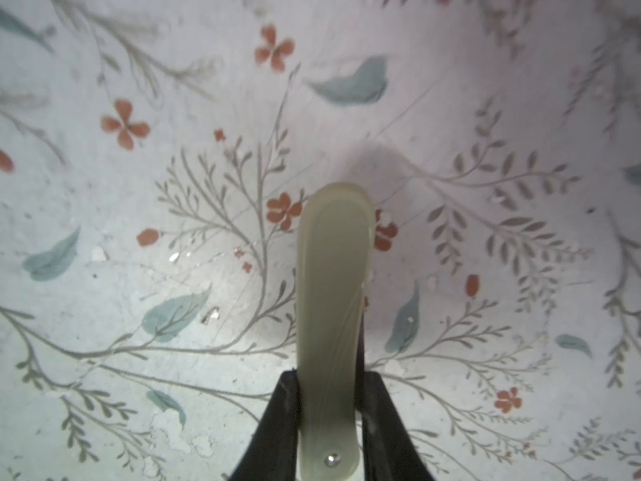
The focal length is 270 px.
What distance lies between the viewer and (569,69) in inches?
3.77

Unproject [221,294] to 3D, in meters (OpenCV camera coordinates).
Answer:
(-0.040, 0.020, 0.110)

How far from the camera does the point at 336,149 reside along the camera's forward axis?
99 millimetres

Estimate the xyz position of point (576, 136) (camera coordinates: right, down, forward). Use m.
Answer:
(0.101, -0.038, 0.102)

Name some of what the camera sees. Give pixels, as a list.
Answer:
- held olive knife (331, 312)

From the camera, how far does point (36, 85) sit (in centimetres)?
8.9

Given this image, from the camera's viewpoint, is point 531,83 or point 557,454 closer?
point 531,83

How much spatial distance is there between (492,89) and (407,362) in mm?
110

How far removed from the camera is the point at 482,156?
0.102 meters

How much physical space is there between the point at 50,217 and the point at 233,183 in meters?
0.066

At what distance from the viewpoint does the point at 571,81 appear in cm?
9.7

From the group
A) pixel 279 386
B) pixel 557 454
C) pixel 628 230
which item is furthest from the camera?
pixel 557 454

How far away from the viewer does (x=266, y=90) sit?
0.305 ft

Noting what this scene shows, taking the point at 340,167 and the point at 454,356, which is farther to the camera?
the point at 454,356

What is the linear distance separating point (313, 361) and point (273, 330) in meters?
0.028

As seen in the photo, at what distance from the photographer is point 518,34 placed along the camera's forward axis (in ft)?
0.303

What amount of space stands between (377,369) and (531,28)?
0.138 metres

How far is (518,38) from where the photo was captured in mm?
93
